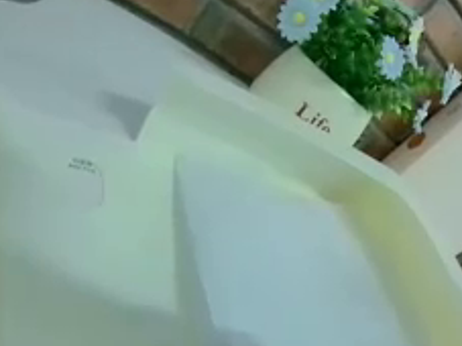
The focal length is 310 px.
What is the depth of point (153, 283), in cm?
11.7
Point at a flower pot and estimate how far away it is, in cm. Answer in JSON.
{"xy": [294, 80], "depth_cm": 26.4}
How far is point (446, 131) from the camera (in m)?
0.346
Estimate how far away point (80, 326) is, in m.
0.089
